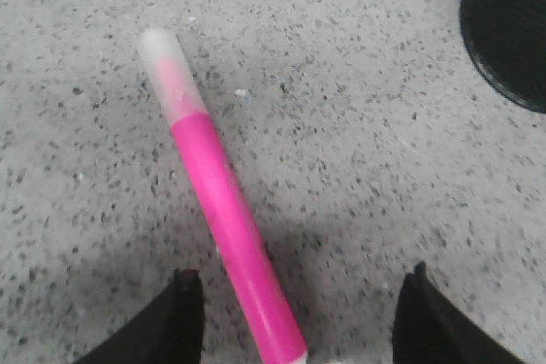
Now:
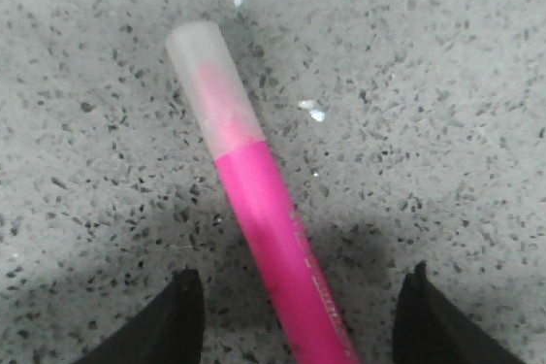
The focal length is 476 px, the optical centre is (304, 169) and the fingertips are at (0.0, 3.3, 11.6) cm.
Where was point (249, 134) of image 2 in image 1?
[195, 108]
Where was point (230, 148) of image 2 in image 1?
[181, 116]
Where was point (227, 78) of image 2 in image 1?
[180, 69]
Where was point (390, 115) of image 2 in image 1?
[303, 101]
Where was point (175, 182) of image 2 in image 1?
[140, 146]
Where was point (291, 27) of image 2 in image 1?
[229, 38]
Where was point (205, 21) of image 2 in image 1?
[166, 30]
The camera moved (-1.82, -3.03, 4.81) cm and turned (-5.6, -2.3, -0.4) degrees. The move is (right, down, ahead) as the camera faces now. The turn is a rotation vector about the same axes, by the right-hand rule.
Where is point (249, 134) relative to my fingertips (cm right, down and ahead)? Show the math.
Same point in image 1: (195, 108)
Lens distortion: small
Without the rotation = (195, 108) rotated by (5.6, 2.3, 0.4) degrees = (214, 60)
Parallax in y = 60 − 134 = -74 px
Pixels from centre = 60 − 169 = -109 px
Depth = (focal length × move down − pixels from centre × move ahead) ÷ parallax = (476 × (-3.03) − (-109) × 4.81) ÷ (-74) = (-1442.28 − (-524.29)) ÷ (-74) = -917.99 ÷ (-74) = 12.4 cm
Right of the camera = (x − centre x) × depth ÷ focal length = (249 − 304) × 12.4 ÷ 476 = -1.4 cm
Down from the camera = (y − centre y) × depth ÷ focal length = (134 − 169) × 12.4 ÷ 476 = -0.9 cm
From the fingertips = (right, down, depth) − fingertips = (-1.4, -0.9, 12.4) − (0.0, 3.3, 11.6) = (-1.4, -4.2, 0.8) cm
Would the fingertips close on that exact spot? no
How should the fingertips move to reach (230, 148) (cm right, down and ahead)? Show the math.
Same point in image 1: (181, 116)
Lens distortion: small
Without the rotation = (181, 116) rotated by (5.6, 2.3, 0.4) degrees = (200, 68)
Parallax in y = 68 − 148 = -80 px
Pixels from centre = 68 − 169 = -101 px
Depth = (focal length × move down − pixels from centre × move ahead) ÷ parallax = (476 × (-3.03) − (-101) × 4.81) ÷ (-80) = (-1442.28 − (-485.81)) ÷ (-80) = -956.47 ÷ (-80) = 12.0 cm
Right of the camera = (x − centre x) × depth ÷ focal length = (230 − 304) × 12.0 ÷ 476 = -1.9 cm
Down from the camera = (y − centre y) × depth ÷ focal length = (148 − 169) × 12.0 ÷ 476 = -0.5 cm
From the fingertips = (right, down, depth) − fingertips = (-1.9, -0.5, 12.0) − (0.0, 3.3, 11.6) = (-1.9, -3.8, 0.4) cm
Would the fingertips close on that exact spot? no
